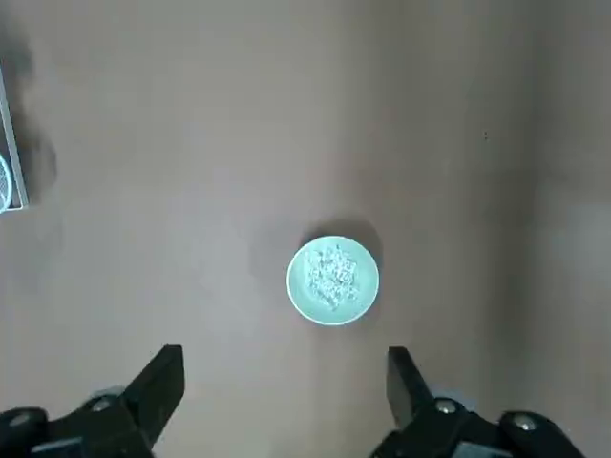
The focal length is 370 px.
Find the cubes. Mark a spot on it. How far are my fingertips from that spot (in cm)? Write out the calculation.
Where the fingertips would meet: pixel (287, 354), depth ≈ 15.6 cm
Cubes: pixel (333, 276), depth ≈ 57.6 cm
Ahead = object depth - fingertip depth = 57.6 - 15.6 = 42.0 cm
Right of the fingertips ≈ 4.9 cm
Down from the fingertips ≈ 1.4 cm
Straight-line distance = √(ahead² + right² + down²) = √(42.0² + 4.9² + 1.4²) = 42.3 cm
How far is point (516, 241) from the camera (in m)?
0.586
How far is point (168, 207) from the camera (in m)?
0.577
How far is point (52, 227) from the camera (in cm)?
58.0
